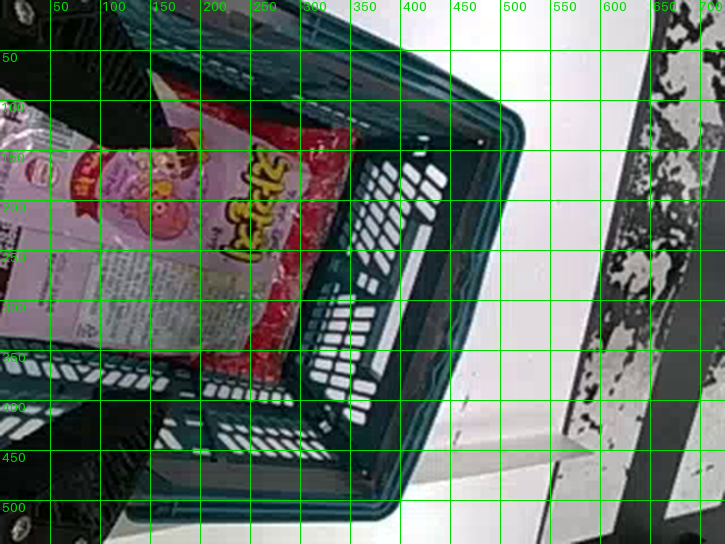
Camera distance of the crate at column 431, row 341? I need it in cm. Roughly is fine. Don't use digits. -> twenty-four centimetres
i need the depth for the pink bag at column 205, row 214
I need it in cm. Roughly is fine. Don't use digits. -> twenty-eight centimetres
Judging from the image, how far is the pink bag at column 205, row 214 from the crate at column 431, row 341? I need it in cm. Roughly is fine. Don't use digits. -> fifteen centimetres
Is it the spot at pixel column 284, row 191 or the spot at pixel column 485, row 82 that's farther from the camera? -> the spot at pixel column 485, row 82
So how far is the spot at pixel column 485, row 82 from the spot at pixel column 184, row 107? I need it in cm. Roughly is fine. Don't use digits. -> twenty-four centimetres
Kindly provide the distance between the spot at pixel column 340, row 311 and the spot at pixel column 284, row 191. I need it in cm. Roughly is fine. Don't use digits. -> nine centimetres
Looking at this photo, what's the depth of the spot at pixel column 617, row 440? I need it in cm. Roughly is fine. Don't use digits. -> one hundred eighty-eight centimetres
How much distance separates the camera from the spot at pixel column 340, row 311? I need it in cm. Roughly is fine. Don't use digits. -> thirty-three centimetres
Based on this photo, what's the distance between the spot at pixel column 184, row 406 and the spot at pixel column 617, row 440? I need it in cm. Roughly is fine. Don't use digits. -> two hundred centimetres
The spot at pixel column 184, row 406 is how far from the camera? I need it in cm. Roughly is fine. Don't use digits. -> twenty-eight centimetres
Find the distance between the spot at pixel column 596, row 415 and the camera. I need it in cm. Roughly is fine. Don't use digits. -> one hundred seventy-nine centimetres
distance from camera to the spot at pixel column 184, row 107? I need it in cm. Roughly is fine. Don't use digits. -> twenty-seven centimetres
